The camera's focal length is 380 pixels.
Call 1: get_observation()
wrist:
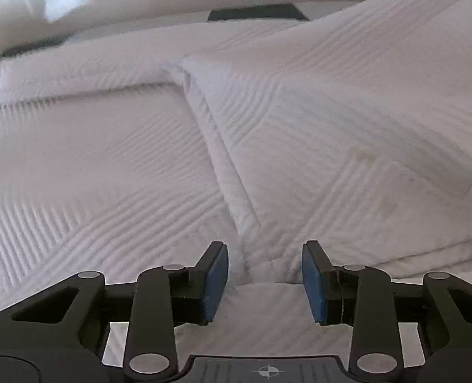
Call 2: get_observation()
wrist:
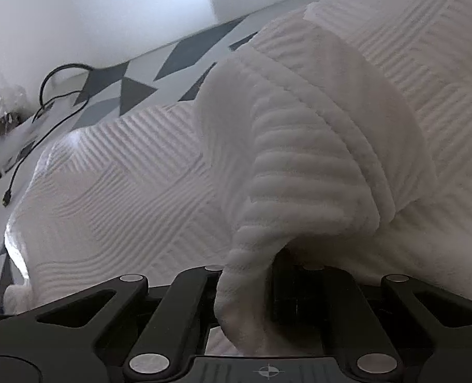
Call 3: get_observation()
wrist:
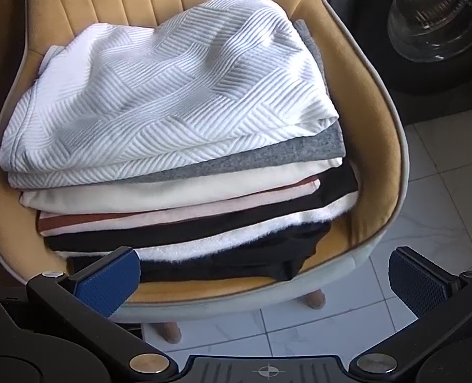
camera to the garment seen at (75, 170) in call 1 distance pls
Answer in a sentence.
From the lens, the garment seen at (75, 170) in call 1 is about 0.231 m away.
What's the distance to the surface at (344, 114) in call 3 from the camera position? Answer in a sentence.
From where the picture was taken, the surface at (344, 114) in call 3 is about 0.485 m away.
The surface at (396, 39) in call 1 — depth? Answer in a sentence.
The depth at the surface at (396, 39) in call 1 is 0.241 m.
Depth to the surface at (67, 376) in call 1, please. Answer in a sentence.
The distance from the camera to the surface at (67, 376) in call 1 is 0.053 m.
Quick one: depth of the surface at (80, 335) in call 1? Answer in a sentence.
The camera is separated from the surface at (80, 335) in call 1 by 0.068 m.
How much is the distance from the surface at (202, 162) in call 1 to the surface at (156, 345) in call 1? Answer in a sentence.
From the surface at (202, 162) in call 1 to the surface at (156, 345) in call 1 it is 0.158 m.
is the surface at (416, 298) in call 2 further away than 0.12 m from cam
no
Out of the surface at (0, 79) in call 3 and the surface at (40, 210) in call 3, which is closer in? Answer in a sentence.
Between the surface at (0, 79) in call 3 and the surface at (40, 210) in call 3, the one more in the foreground is the surface at (40, 210) in call 3.
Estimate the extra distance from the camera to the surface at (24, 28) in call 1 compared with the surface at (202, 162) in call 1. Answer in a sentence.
The range offset of the surface at (24, 28) in call 1 beyond the surface at (202, 162) in call 1 is 0.166 m.
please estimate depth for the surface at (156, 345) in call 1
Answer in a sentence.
Along the camera's viewing axis, the surface at (156, 345) in call 1 is 0.065 m out.
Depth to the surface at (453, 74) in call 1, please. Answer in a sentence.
Seen from the camera, the surface at (453, 74) in call 1 lies at a depth of 0.221 m.
